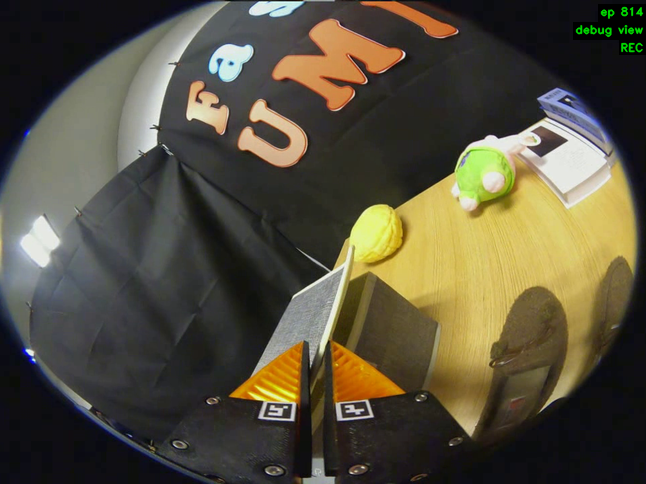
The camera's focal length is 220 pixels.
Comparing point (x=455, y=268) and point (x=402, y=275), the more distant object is point (x=402, y=275).
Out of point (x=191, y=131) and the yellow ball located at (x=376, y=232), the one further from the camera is point (x=191, y=131).
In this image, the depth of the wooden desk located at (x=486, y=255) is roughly 292 mm.
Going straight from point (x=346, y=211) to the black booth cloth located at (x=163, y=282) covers 928 mm.
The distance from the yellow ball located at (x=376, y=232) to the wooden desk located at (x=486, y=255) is 274 mm.
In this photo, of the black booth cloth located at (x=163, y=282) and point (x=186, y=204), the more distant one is point (x=186, y=204).
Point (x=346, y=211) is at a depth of 962 mm.
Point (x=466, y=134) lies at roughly 494 mm from the camera.
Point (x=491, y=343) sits 183 mm from the camera.
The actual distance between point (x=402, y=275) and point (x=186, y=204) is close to 1101 mm.
